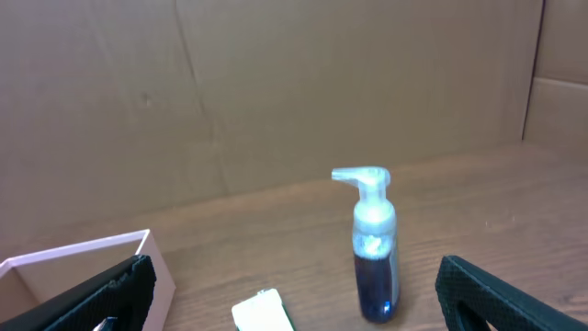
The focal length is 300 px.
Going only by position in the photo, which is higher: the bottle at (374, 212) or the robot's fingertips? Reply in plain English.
In the photo, the bottle at (374, 212) appears higher than the robot's fingertips.
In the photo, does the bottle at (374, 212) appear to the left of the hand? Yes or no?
No.
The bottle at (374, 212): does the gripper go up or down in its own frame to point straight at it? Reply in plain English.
In the tool frame, pointing straight at the bottle at (374, 212) requires the gripper to move down.
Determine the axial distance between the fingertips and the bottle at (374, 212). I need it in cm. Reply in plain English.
For the fingertips to be even with the bottle at (374, 212), the arm must advance 17.8 cm.
